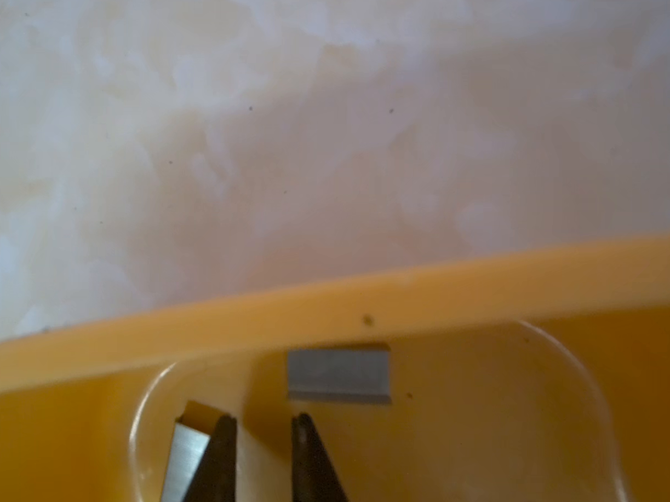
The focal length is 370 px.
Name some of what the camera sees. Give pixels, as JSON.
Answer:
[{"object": "side strip", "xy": [185, 470]}]

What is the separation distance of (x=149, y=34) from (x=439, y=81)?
0.281 ft

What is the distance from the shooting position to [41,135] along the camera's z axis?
0.10 meters

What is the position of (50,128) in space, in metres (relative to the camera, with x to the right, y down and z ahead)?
(-0.093, -0.038, 0.102)

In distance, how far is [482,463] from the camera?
104 mm

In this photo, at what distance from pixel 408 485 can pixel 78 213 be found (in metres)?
0.12

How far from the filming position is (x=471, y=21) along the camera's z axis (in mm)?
101

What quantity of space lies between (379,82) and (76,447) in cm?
12.1

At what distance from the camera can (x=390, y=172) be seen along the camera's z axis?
10.3cm

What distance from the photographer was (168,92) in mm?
102

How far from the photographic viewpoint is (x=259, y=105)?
0.10 metres

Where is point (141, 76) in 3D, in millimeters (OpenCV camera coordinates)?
(-60, -51, 101)

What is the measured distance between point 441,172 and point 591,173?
0.112 ft

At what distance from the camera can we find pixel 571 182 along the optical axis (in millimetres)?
103

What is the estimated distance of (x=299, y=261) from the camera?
10.5 cm
